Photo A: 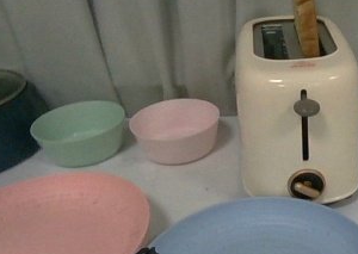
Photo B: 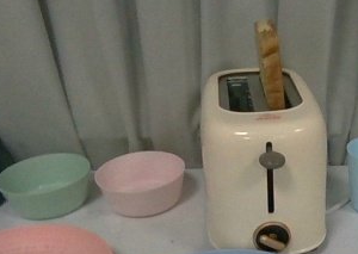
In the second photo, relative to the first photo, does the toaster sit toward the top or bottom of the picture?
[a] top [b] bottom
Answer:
[b]
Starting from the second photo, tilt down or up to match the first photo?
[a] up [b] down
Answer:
[b]
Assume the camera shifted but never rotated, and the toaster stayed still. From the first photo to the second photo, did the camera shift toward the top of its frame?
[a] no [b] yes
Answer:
[b]
